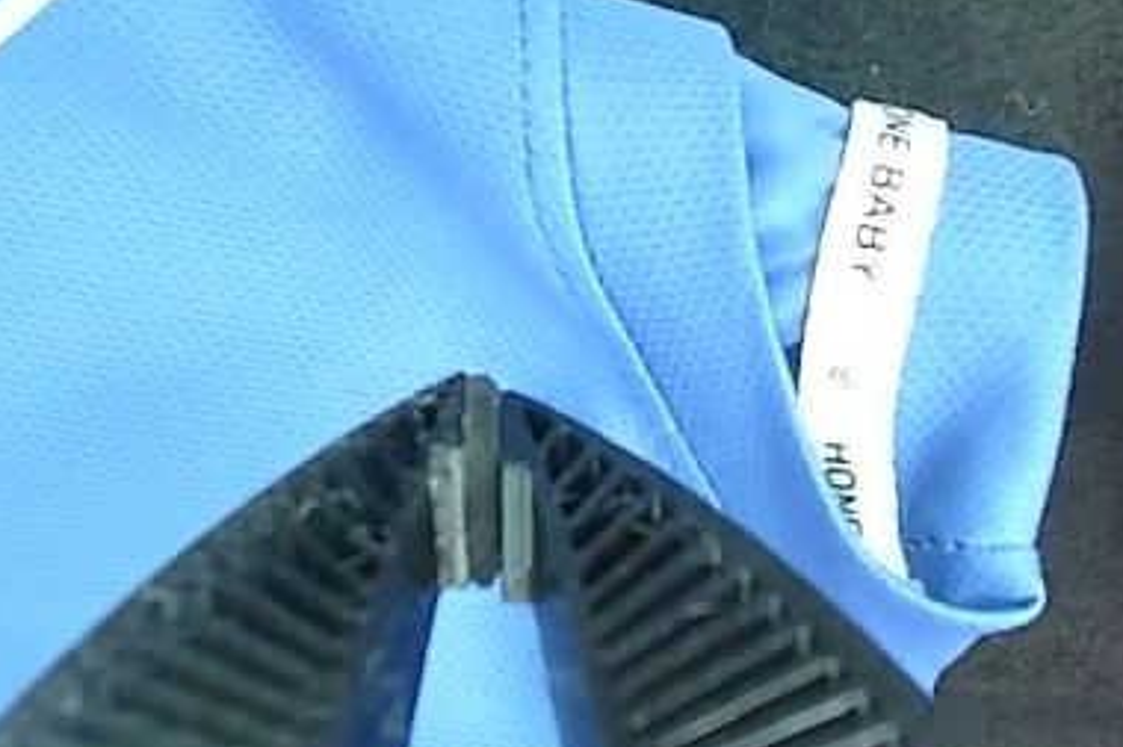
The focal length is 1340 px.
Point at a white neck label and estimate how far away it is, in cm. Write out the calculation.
Position in the image: (879, 258)
Edges: (848, 530), (888, 104)
Size in the image = sqrt((888 - 848)^2 + (530 - 104)^2) = 428 px
Actual size ≈ 4.7 cm
Depth = focal length * actual size / size in the image = 1340 * 4.7 / 428 = 14.7 cm
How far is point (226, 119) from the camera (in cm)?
15.2
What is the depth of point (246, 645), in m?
0.10
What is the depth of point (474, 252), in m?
0.15
